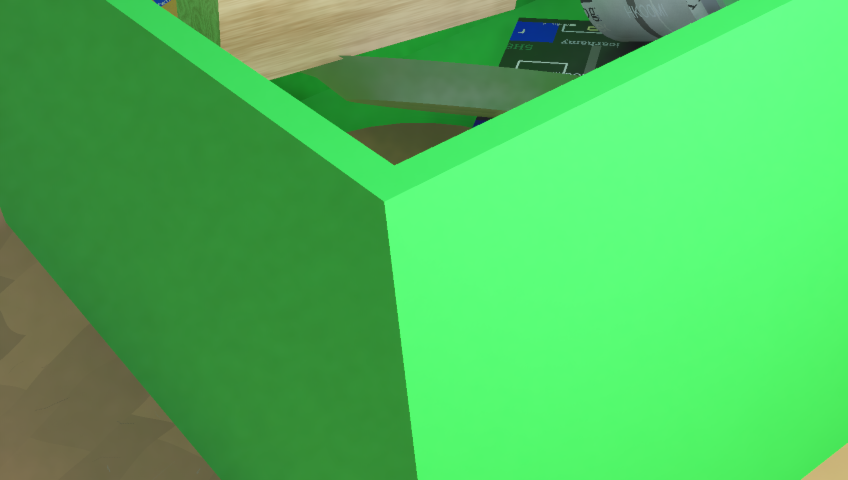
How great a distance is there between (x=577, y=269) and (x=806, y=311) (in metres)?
0.13

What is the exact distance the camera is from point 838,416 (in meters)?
0.44

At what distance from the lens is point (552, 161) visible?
267 mm

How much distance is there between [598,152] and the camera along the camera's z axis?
0.28 metres

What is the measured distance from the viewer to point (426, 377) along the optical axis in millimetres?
274

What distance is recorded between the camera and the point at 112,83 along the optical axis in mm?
360

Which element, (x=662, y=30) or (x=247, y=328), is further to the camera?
(x=662, y=30)

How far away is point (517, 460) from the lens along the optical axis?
0.32 m

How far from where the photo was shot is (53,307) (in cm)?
57.2

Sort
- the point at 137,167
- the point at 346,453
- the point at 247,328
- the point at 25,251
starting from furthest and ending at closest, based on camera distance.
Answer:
the point at 25,251 > the point at 137,167 > the point at 247,328 > the point at 346,453

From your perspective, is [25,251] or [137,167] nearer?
[137,167]

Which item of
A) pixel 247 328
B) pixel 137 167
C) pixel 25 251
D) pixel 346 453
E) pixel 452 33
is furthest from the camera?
pixel 452 33

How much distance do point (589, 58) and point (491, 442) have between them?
0.43 meters

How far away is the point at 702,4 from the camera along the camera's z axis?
24.09 inches

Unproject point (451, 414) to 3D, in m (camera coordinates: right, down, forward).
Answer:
(0.007, 0.044, 0.287)

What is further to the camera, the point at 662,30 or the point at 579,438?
the point at 662,30

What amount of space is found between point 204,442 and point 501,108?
0.630 feet

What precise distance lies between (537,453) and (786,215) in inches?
4.19

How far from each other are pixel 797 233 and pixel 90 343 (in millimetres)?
340

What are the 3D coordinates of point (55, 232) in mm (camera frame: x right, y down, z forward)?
(-172, -4, 534)

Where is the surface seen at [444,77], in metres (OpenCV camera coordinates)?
(0.009, -0.069, 0.488)

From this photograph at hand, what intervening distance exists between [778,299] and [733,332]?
21mm

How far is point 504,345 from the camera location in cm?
28.8
